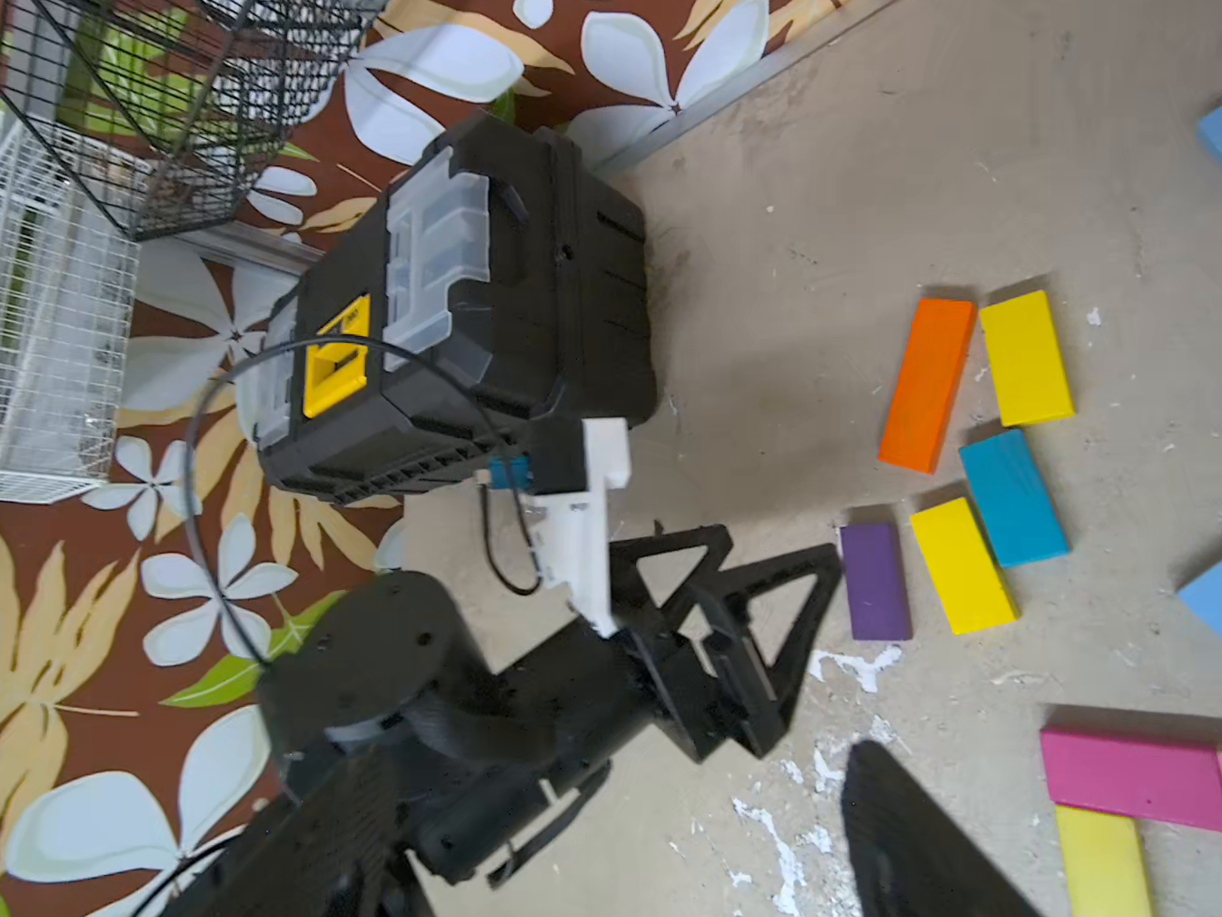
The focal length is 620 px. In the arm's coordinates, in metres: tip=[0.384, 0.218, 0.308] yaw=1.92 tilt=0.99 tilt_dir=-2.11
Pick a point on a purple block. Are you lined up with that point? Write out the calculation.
Purple block: at (871, 542)
Spot straight below the gripper: (1034, 655)
Gap right in the picture ≈ -0.068 m
Gap up in the picture ≈ 0.053 m
Picture right, in the arm's axes = (cos(yaw), sin(yaw)) = (cos(1.92), sin(1.92)) = (-0.342, 0.940)
Picture up, in the arm's axes = (-sin(yaw), cos(yaw)) = (-0.940, -0.342)
Move = gap right * picture right + gap up * picture up = -0.068 * (-0.342, 0.940) + 0.053 * (-0.940, -0.342) = (-0.027, -0.082) m
Goal = tip + move = (0.384, 0.218) + (-0.027, -0.082) = (0.357, 0.136) m
Length of the move = sqrt((-0.027)^2 + (-0.082)^2) = 0.086 m
Lined up (within 0.02 m)? 0.086 >= 0.02, so no
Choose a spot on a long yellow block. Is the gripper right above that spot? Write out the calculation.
Long yellow block: at (1101, 842)
Spot straight below the gripper: (1034, 655)
Gap right in the picture ≈ 0.018 m
Gap up in the picture ≈ -0.070 m
Picture right, in the arm's axes = (cos(yaw), sin(yaw)) = (cos(1.92), sin(1.92)) = (-0.342, 0.940)
Picture up, in the arm's axes = (-sin(yaw), cos(yaw)) = (-0.940, -0.342)
Move = gap right * picture right + gap up * picture up = 0.018 * (-0.342, 0.940) + (-0.070) * (-0.940, -0.342) = (0.060, 0.041) m
Goal = tip + move = (0.384, 0.218) + (0.060, 0.041) = (0.444, 0.259) m
Length of the move = sqrt(0.060^2 + 0.041^2) = 0.073 m
Lined up (within 0.02 m)? 0.073 >= 0.02, so no
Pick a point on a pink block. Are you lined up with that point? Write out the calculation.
Pink block: at (1156, 781)
Spot straight below the gripper: (1034, 655)
Gap right in the picture ≈ 0.040 m
Gap up in the picture ≈ -0.043 m
Picture right, in the arm's axes = (cos(yaw), sin(yaw)) = (cos(1.92), sin(1.92)) = (-0.342, 0.940)
Picture up, in the arm's axes = (-sin(yaw), cos(yaw)) = (-0.940, -0.342)
Move = gap right * picture right + gap up * picture up = 0.040 * (-0.342, 0.940) + (-0.043) * (-0.940, -0.342) = (0.027, 0.052) m
Goal = tip + move = (0.384, 0.218) + (0.027, 0.052) = (0.411, 0.270) m
Length of the move = sqrt(0.027^2 + 0.052^2) = 0.059 m
Lined up (within 0.02 m)? 0.059 >= 0.02, so no
